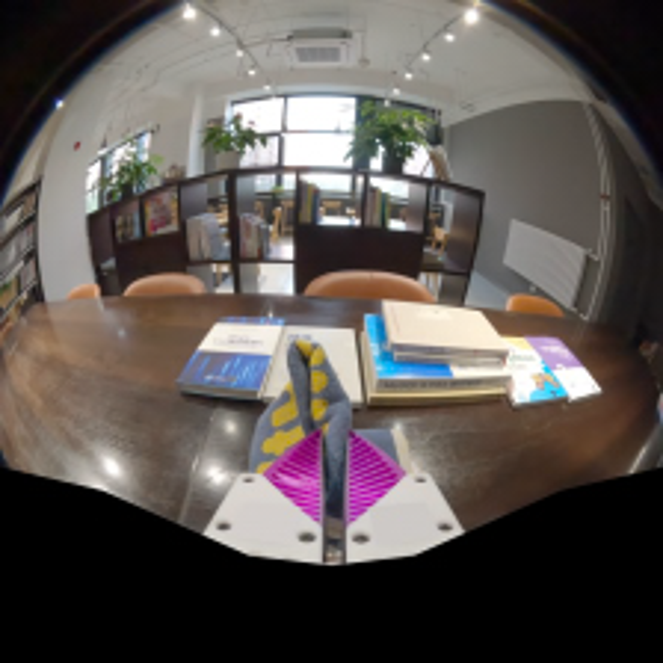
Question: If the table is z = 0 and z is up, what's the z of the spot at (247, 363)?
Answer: 0.033 m

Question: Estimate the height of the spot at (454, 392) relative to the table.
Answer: 0.023 m

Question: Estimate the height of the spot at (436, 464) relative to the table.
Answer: 0.000 m

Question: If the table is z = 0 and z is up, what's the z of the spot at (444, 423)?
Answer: 0.000 m

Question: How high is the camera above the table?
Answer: 0.301 m

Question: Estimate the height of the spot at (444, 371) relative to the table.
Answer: 0.051 m

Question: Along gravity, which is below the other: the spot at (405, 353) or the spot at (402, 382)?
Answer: the spot at (402, 382)

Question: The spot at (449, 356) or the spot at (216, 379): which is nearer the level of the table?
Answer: the spot at (216, 379)

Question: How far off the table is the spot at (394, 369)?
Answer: 0.050 m

